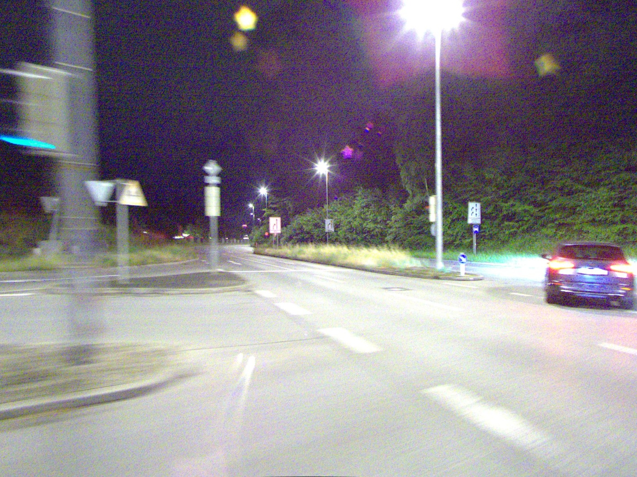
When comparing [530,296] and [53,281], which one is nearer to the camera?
[530,296]

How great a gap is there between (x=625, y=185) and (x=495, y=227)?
351 inches

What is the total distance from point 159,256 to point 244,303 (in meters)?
15.7

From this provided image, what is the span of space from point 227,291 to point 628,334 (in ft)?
29.0

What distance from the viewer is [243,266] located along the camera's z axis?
20377mm

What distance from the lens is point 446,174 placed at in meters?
36.5

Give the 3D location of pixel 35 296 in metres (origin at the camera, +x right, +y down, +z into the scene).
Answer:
(-7.04, 1.39, 9.62)

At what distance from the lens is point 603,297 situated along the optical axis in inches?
351

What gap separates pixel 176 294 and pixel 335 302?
4.14 meters

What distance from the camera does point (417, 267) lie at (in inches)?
737

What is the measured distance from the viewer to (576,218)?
26105 millimetres

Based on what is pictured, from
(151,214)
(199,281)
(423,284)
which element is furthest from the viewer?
(151,214)

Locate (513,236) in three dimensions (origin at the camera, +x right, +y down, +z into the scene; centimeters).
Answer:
(1480, -12, 3001)

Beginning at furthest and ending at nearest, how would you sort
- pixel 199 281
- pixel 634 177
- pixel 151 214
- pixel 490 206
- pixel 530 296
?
pixel 151 214
pixel 490 206
pixel 634 177
pixel 199 281
pixel 530 296

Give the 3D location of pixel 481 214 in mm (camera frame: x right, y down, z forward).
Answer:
(13383, -1913, 32409)

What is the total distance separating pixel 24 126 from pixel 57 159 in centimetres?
47

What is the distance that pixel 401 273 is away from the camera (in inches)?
681

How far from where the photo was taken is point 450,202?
33896 mm

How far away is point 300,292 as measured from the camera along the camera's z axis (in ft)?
36.2

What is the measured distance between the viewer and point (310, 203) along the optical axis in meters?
69.5

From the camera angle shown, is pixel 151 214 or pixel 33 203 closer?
pixel 33 203

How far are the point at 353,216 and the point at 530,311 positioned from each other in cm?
3849

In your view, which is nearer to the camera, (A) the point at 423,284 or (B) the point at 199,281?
(B) the point at 199,281
